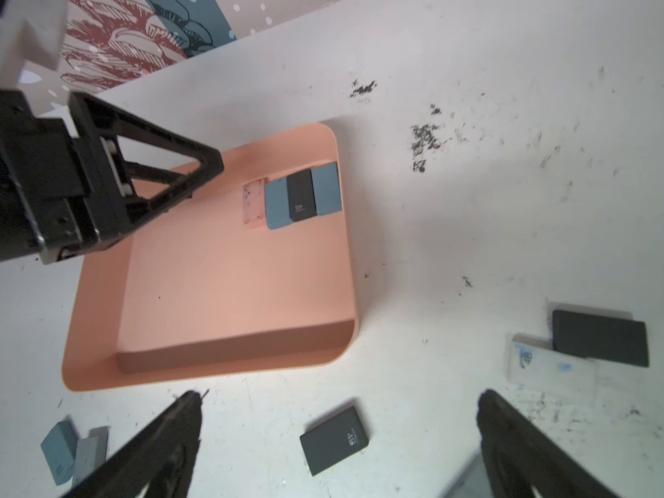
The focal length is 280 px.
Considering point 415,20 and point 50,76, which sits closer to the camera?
point 415,20

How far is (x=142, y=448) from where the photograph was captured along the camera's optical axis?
2.79 inches

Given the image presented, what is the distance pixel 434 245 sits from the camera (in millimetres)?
224

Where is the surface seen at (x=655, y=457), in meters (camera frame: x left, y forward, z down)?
(-0.183, 0.153, 0.110)

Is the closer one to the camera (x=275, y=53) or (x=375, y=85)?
(x=375, y=85)

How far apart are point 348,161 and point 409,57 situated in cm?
12.4

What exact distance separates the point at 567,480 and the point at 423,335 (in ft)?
0.492

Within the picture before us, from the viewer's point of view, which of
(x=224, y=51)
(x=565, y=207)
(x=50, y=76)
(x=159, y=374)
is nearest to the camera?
(x=565, y=207)

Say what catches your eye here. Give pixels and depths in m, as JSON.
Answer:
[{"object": "tabletop", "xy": [504, 215], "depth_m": 0.214}, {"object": "loose black eraser", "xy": [333, 439], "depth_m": 0.200}]

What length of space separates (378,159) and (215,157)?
0.142m

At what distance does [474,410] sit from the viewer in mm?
185

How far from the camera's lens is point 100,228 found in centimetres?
13.8

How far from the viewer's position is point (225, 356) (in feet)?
0.826

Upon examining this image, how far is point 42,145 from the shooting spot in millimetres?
132

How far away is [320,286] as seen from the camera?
0.243 m

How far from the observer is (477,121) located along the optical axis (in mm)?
242

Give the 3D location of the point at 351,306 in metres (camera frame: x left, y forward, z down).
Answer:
(-0.016, 0.229, 0.043)

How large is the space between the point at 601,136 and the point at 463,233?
0.407 ft
